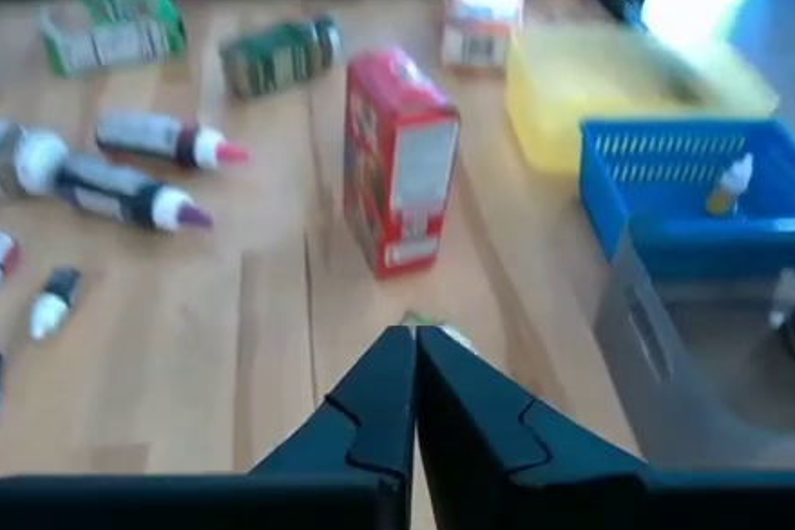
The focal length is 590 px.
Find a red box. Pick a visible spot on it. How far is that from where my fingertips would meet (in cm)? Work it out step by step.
Where the fingertips would meet: at (426, 357), depth ≈ 10.9 cm
Red box: at (402, 122), depth ≈ 30.6 cm
Ahead = object depth - fingertip depth = 30.6 - 10.9 = 19.7 cm
Right of the fingertips ≈ 0.7 cm
Down from the fingertips ≈ -8.8 cm
Straight-line distance = √(ahead² + right² + down²) = √(19.7² + 0.7² + (-8.8)²) = 21.6 cm
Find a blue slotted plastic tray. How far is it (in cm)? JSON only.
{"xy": [656, 161], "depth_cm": 44.4}
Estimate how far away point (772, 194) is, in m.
0.420
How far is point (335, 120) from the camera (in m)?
0.515
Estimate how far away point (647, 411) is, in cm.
30.3
